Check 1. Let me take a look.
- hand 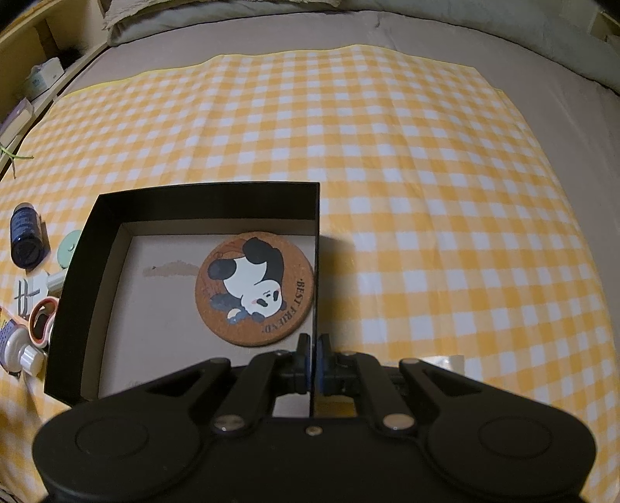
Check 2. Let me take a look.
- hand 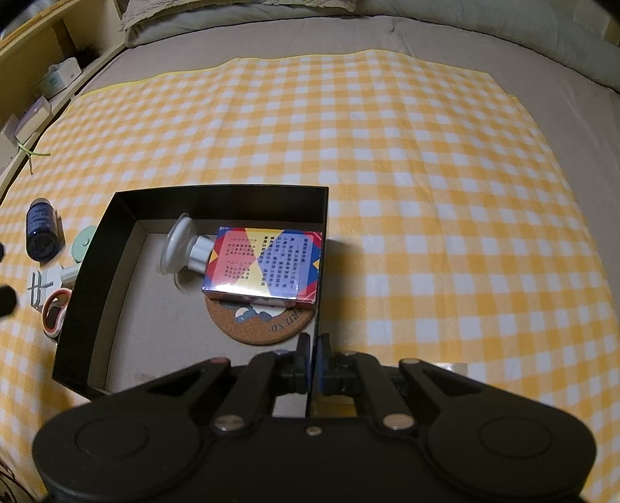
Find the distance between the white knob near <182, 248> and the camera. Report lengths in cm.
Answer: That's 21.9 cm.
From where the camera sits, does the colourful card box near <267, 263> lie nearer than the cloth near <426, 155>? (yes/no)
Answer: yes
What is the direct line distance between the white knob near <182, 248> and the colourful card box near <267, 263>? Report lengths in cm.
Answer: About 7.4 cm.
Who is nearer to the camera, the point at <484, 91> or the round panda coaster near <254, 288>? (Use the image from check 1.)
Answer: The round panda coaster near <254, 288> sits closer.
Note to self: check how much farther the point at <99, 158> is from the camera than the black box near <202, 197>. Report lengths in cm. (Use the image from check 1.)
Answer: About 10.5 cm further away.
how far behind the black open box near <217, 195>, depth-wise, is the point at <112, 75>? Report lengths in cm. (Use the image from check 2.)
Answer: My estimate is 26.3 cm.
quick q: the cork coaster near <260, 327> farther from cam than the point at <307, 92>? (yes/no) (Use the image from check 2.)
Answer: no
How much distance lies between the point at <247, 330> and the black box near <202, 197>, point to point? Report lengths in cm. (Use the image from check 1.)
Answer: 11.0 cm or so.
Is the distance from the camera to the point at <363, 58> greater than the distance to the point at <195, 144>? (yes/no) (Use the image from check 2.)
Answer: yes
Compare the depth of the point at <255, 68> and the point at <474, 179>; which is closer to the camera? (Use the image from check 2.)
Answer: Pretty sure it's the point at <474, 179>.
